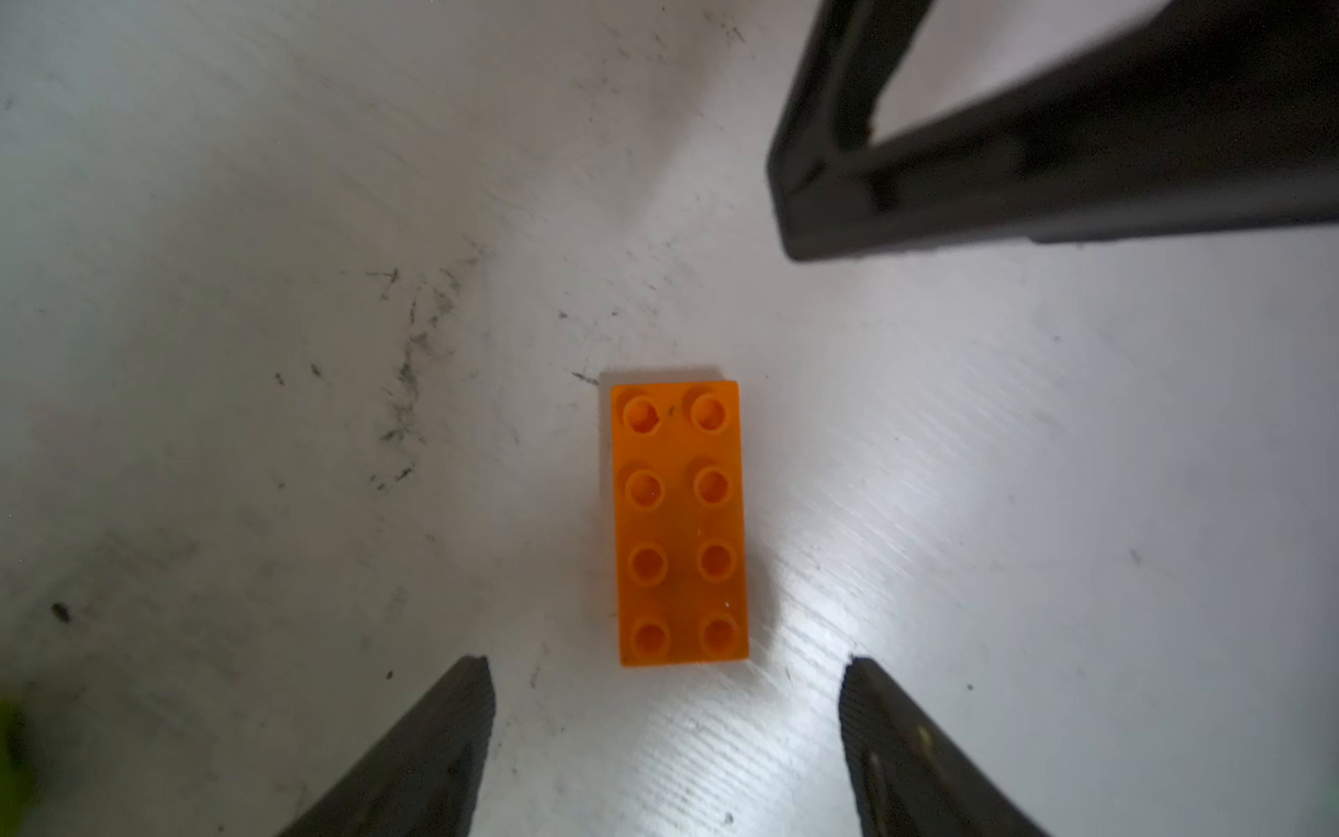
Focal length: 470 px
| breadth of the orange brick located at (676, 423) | 2.9 centimetres |
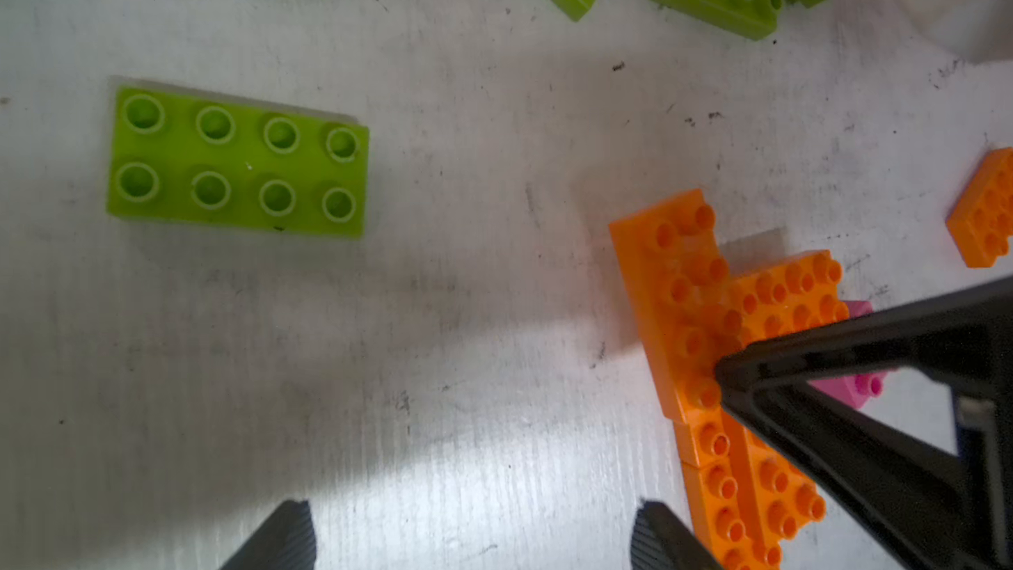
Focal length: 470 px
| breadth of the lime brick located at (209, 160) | 3.1 centimetres |
